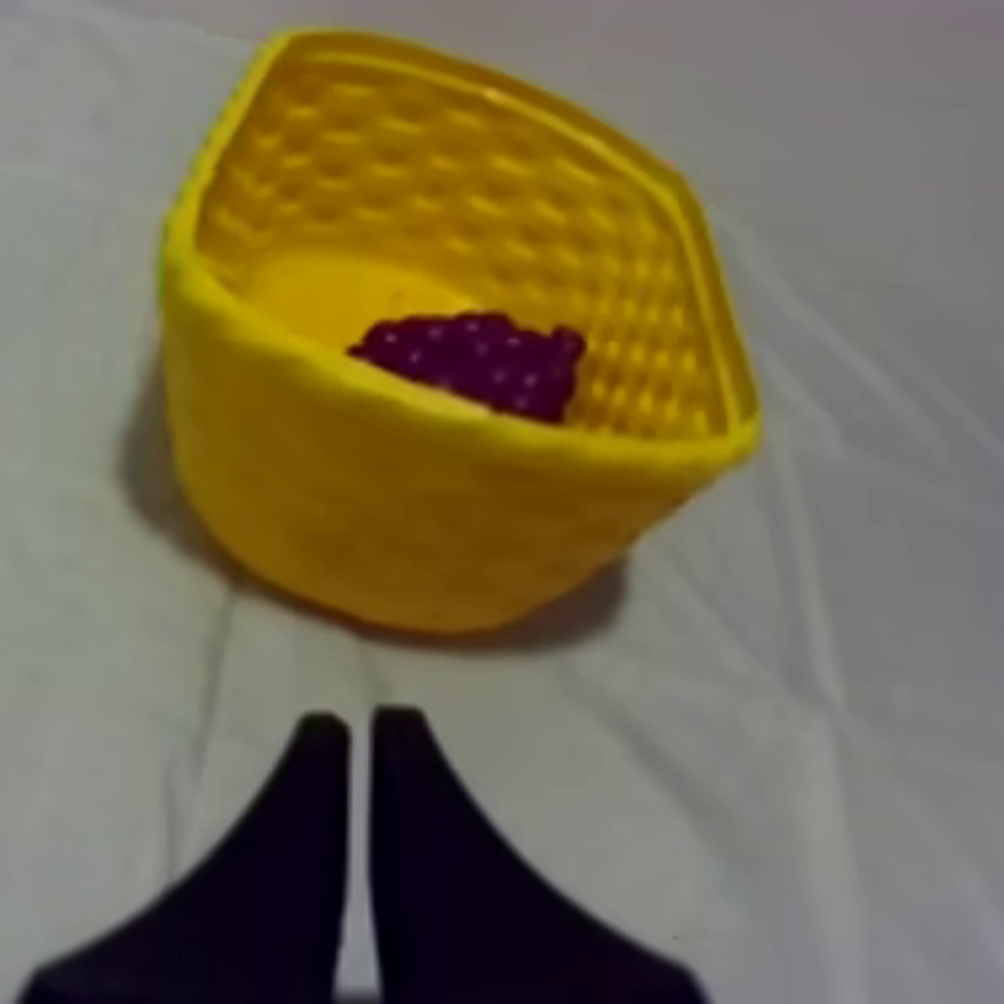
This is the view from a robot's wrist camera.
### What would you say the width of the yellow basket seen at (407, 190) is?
16.0 cm

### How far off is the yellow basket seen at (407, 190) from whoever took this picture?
43.3 cm

